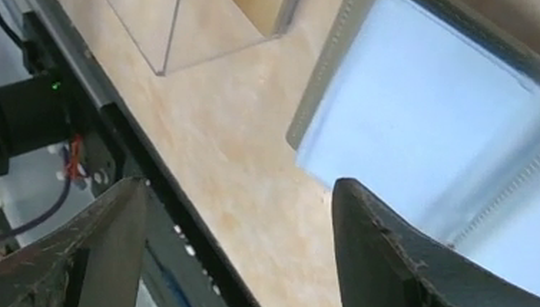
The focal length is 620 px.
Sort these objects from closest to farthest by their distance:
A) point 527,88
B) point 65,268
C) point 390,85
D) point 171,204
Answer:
point 65,268 < point 527,88 < point 390,85 < point 171,204

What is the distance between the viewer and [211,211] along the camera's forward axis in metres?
0.403

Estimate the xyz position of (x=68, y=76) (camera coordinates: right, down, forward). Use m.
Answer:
(-0.175, -0.067, 0.529)

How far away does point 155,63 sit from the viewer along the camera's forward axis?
395 mm

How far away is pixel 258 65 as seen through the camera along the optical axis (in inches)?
11.83

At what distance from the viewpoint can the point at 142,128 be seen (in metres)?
0.475

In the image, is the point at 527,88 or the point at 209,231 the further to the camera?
the point at 209,231

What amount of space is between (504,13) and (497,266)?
0.260ft

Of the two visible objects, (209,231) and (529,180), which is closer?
(529,180)

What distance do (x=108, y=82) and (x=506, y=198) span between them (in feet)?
1.208

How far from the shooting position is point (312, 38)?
26.0 cm

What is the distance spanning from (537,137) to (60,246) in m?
0.137

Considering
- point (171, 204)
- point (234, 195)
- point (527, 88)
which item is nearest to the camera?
point (527, 88)

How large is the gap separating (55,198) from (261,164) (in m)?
0.458

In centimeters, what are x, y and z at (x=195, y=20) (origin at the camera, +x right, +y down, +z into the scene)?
(-4.1, -7.3, 33.6)

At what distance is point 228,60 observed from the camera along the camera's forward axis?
1.057ft

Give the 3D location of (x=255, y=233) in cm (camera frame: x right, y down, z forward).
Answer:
(-0.8, 4.5, 36.0)

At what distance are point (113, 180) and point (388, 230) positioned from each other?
0.425 metres

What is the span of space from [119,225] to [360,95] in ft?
0.391

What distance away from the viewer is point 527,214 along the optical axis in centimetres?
18.6

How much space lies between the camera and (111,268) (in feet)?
0.385

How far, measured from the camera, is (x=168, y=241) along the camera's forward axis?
0.475 meters

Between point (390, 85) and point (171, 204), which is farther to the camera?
point (171, 204)
